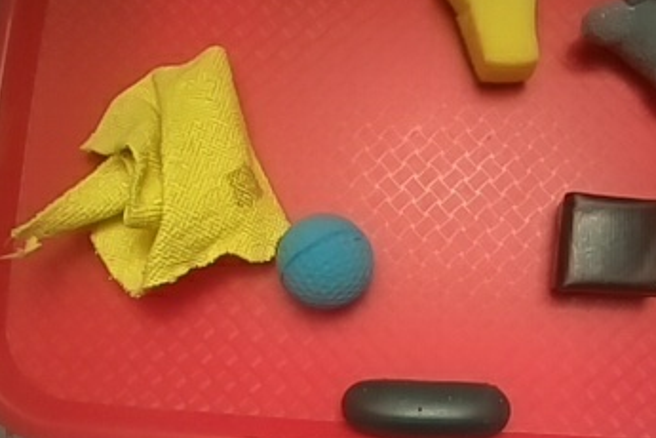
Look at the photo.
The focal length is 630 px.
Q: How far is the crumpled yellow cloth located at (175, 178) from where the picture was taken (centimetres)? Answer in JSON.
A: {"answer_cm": 26.6}
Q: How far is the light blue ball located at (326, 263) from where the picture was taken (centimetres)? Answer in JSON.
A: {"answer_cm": 25.4}
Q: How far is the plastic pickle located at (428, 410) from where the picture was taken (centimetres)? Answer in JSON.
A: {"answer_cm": 26.2}
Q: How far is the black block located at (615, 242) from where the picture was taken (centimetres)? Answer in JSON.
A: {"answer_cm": 26.6}
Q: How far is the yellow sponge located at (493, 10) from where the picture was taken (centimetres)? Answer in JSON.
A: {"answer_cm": 28.1}
